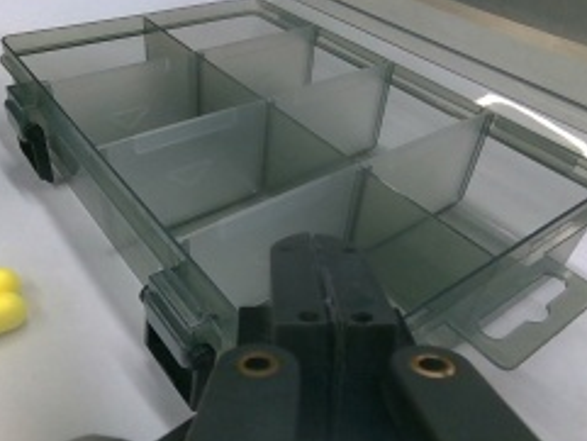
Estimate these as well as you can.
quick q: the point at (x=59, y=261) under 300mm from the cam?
yes
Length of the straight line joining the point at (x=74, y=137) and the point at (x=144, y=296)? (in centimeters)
roughly 6.1cm
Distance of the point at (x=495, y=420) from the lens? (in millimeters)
roughly 58mm
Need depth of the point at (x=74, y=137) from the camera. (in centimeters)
roughly 16.0cm
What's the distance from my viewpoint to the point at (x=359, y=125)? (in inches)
roughly 8.9in
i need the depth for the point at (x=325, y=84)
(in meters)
roughly 0.203m
